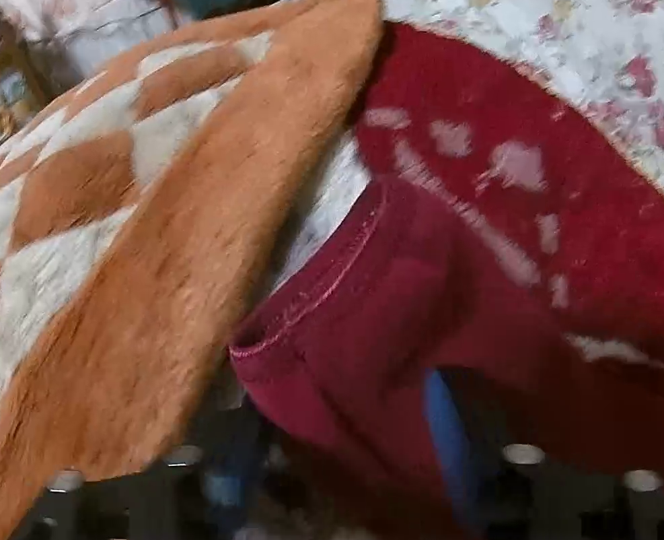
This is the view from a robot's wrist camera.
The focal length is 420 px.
What's the distance from my viewpoint to the spot at (505, 112) (meters)? Use a full sentence. Measured from the camera, the spot at (505, 112) is 0.169 metres away.
which of the spot at (79, 238) and the spot at (356, 85) does the camera see from farther away
Use a full sentence. Between the spot at (79, 238) and the spot at (356, 85), the greater distance from the camera belongs to the spot at (356, 85).
Depth check: is the spot at (599, 356) in front of the spot at (654, 176) from the camera's point of view? True or false? True
